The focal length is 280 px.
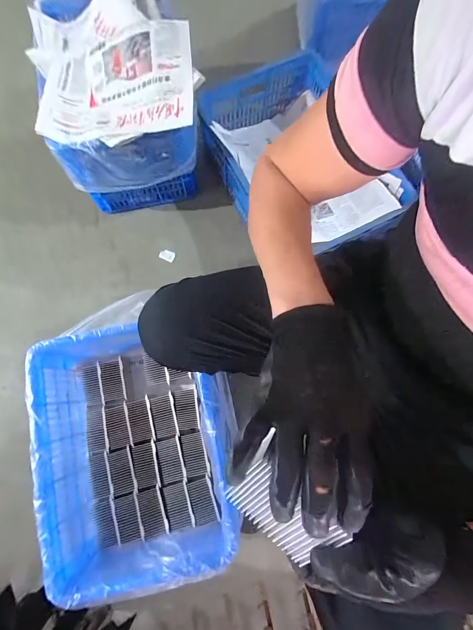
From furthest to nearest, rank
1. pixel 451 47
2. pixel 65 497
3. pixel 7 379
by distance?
pixel 7 379, pixel 65 497, pixel 451 47

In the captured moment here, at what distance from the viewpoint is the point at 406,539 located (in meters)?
0.222

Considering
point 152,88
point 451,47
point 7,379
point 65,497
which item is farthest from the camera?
point 7,379

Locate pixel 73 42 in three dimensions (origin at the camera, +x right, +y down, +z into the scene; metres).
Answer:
(-0.432, -0.715, 0.804)

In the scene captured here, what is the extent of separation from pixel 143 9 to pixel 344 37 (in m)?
0.571

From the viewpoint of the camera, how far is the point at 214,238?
3.136ft

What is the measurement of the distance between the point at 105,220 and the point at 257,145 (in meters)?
0.572

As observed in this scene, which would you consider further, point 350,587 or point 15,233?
point 15,233

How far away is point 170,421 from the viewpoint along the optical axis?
0.641 metres

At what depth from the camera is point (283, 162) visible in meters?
0.329

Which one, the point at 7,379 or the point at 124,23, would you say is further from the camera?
the point at 7,379

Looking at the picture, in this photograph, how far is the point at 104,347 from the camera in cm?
64.3

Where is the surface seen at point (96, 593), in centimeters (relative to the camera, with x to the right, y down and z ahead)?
(-24.5, 49.1, 44.4)

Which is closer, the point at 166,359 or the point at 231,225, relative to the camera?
the point at 166,359

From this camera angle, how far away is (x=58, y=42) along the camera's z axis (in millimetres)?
800

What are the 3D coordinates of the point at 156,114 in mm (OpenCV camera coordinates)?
(-191, -477, 714)

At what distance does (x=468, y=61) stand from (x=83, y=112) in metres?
0.864

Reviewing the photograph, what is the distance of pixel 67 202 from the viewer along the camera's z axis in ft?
4.673

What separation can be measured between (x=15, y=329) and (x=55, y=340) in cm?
41.8

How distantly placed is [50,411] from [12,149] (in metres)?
1.252

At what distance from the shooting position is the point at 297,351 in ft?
1.308

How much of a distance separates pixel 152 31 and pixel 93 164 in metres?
0.330

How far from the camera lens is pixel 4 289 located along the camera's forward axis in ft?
2.781
